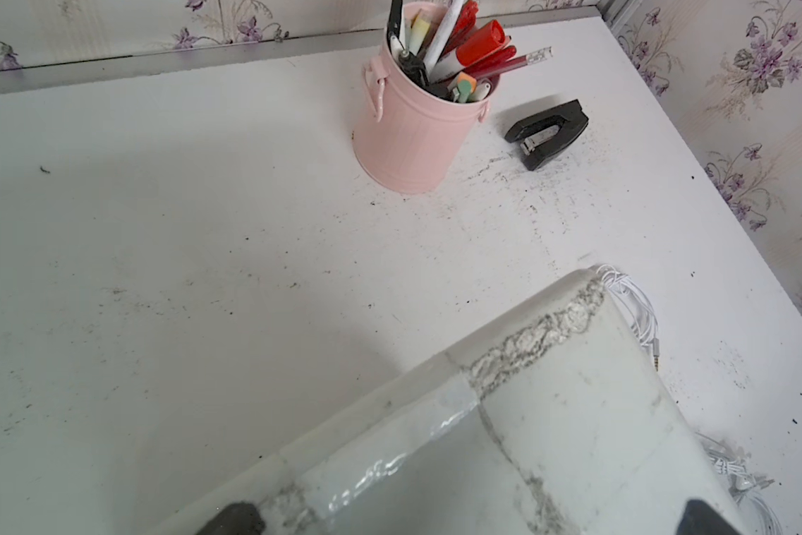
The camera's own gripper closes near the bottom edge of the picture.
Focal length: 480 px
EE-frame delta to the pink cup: left: 4.1 cm; up: 0.4 cm; forward: 30.2 cm
